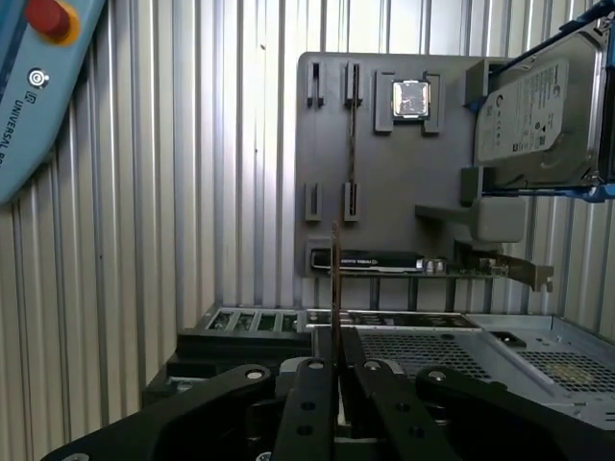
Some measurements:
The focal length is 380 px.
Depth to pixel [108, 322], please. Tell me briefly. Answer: 38.4 cm, roughly.
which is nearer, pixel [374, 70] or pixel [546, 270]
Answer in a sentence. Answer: Pixel [546, 270] is the nearer one.
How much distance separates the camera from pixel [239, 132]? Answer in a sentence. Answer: It's about 36.7 cm away.
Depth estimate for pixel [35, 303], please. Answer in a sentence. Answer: The depth is 38.0 cm.
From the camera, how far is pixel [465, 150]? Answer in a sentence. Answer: I'd say 36.6 cm.
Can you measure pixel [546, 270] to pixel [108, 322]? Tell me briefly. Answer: Roughly 39.4 cm in a straight line.
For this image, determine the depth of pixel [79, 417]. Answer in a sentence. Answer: Its depth is about 39.4 cm.
